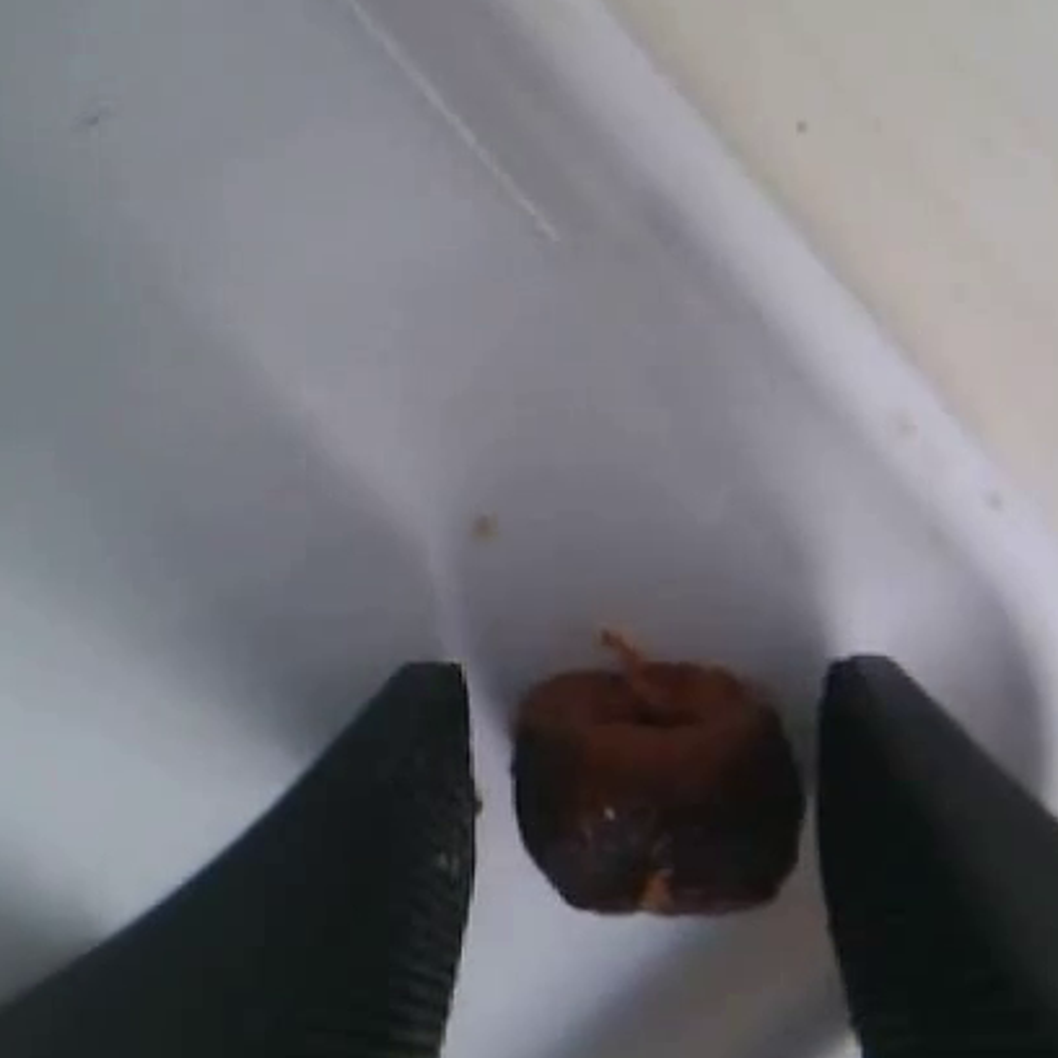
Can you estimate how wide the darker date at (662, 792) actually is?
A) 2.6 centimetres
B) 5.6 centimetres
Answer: A
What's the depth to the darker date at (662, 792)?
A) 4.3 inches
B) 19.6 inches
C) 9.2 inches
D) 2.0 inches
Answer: A
